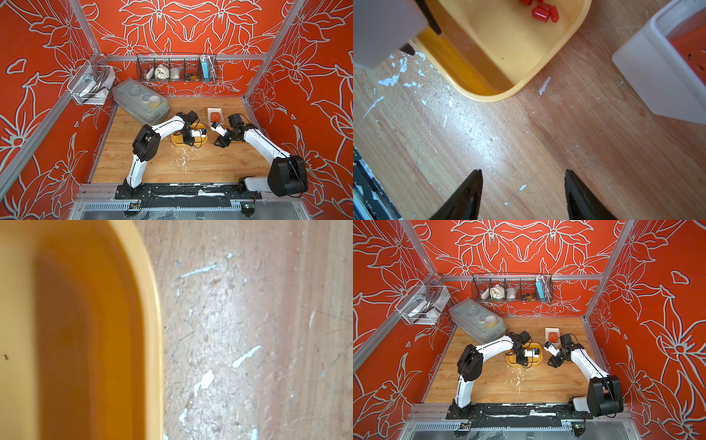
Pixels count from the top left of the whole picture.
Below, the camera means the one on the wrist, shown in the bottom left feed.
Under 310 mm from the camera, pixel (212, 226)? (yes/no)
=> Yes.
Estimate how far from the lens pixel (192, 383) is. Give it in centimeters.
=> 15.0
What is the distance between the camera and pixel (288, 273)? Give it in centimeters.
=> 17.1
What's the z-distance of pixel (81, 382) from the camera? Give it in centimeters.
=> 12.3
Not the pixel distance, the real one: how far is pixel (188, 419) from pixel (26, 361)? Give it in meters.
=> 0.087
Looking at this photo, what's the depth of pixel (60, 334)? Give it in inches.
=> 4.7
